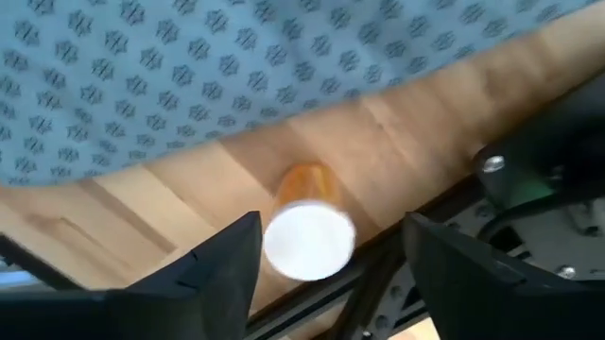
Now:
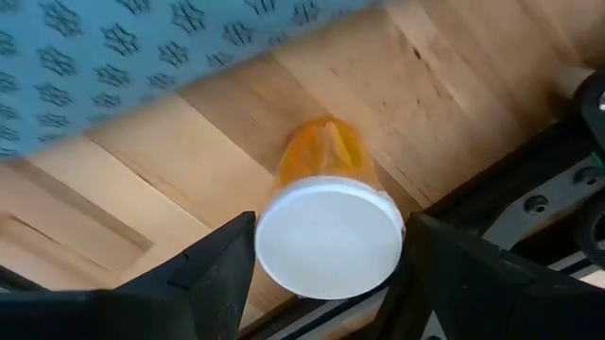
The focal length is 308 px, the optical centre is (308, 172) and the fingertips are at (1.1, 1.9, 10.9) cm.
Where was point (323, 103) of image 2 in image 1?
[314, 152]
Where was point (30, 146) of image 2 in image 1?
[98, 170]
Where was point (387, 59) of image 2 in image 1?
[360, 128]
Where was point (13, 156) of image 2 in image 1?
[83, 176]
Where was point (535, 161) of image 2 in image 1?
[454, 200]
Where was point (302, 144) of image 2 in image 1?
[295, 178]
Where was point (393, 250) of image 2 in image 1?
[347, 250]
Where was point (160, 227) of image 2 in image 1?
[184, 234]
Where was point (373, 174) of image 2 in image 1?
[340, 200]
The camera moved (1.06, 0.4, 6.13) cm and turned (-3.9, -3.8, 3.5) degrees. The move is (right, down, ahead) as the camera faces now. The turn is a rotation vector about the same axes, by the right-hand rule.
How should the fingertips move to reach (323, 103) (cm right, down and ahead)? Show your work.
Match in image 1: (314, 152)
Lens distortion: small
Corrected for the turn = (314, 152) rotated by (3.9, 3.8, -3.5) degrees = (333, 130)
Shift in y = 130 - 103 = 27 px
Pixels from centre = 130 - 172 = -42 px
Depth = (focal length * move down - pixels from centre * move ahead) / shift = (308 * 0.4 - (-42) * 6.13) / 27 = (123.2 - (-257.46)) / 27 = 380.66 / 27 = 14.1 cm
Right of the camera = (x - centre x) * depth / focal length = (323 - 308) * 14.1 / 308 = 0.7 cm
Down from the camera = (y - centre y) * depth / focal length = (103 - 172) * 14.1 / 308 = -3.2 cm
From the fingertips = (right, down, depth) - fingertips = (0.7, -3.2, 14.1) - (1.1, 1.9, 10.9) = (-0.4, -5.1, 3.2) cm
Is that point where the fingertips would close? no
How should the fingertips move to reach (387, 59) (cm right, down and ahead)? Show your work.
Match in image 1: (360, 128)
Lens distortion: small
Corrected for the turn = (360, 128) rotated by (3.9, 3.8, -3.5) degrees = (379, 102)
Shift in y = 102 - 59 = 43 px
Pixels from centre = 102 - 172 = -70 px
Depth = (focal length * move down - pixels from centre * move ahead) / shift = (308 * 0.4 - (-70) * 6.13) / 43 = (123.2 - (-429.1)) / 43 = 552.3 / 43 = 12.8 cm
Right of the camera = (x - centre x) * depth / focal length = (387 - 308) * 12.8 / 308 = 3.3 cm
Down from the camera = (y - centre y) * depth / focal length = (59 - 172) * 12.8 / 308 = -4.7 cm
From the fingertips = (right, down, depth) - fingertips = (3.3, -4.7, 12.8) - (1.1, 1.9, 10.9) = (2.2, -6.6, 1.9) cm
Is that point where the fingertips would close? no
